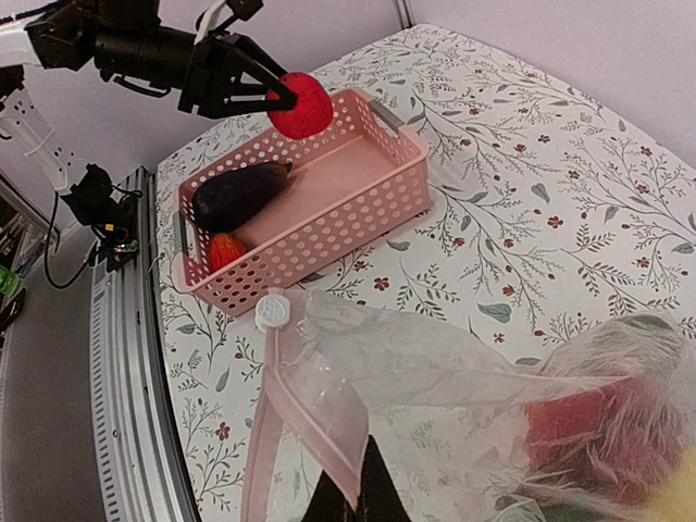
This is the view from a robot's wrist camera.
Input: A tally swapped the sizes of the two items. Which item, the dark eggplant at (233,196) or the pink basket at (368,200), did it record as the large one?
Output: the dark eggplant
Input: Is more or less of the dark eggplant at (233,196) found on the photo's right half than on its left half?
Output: less
